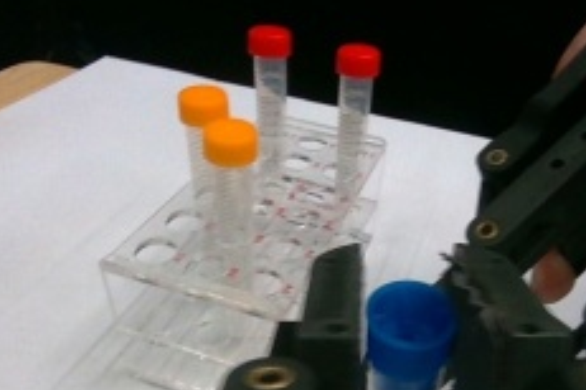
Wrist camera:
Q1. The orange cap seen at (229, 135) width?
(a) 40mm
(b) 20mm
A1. b

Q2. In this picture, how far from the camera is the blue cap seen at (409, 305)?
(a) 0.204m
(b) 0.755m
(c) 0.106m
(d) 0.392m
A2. c

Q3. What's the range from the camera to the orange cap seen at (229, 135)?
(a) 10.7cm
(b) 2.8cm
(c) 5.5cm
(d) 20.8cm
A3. d

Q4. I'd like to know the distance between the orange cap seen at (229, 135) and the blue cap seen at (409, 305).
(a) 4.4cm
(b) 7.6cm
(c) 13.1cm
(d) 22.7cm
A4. c

